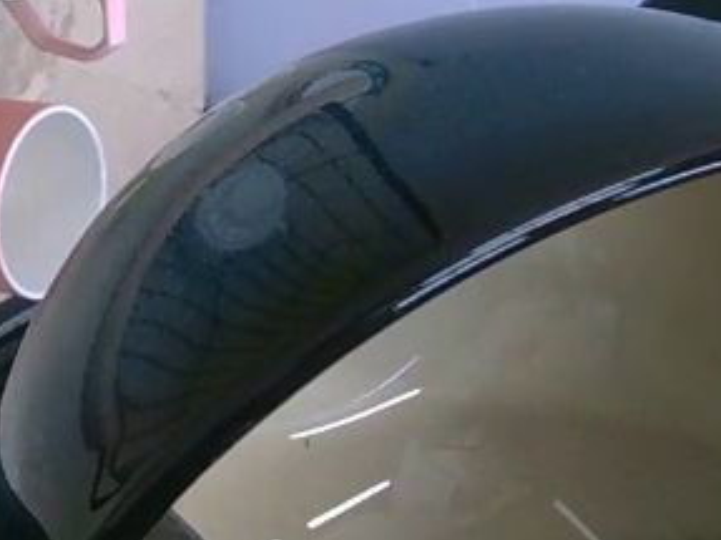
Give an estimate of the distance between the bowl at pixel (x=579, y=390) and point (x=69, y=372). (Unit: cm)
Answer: 9.7 cm
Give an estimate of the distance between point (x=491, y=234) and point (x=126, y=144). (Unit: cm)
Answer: 62.8 cm
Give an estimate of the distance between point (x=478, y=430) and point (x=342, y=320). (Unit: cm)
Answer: 9.8 cm
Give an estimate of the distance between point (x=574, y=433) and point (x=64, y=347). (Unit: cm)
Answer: 9.8 cm
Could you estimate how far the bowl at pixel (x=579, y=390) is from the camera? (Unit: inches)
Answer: 6.8 in
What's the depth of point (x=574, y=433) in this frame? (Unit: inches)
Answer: 6.9 in
